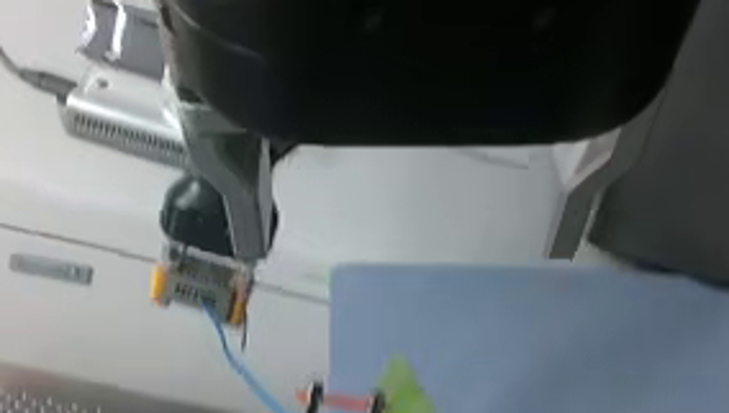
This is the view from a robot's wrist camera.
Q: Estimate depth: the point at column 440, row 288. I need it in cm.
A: 118
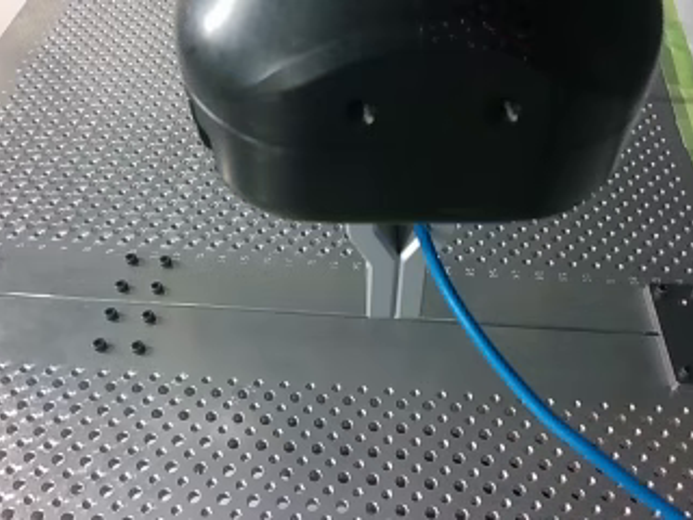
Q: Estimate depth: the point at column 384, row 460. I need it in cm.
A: 46
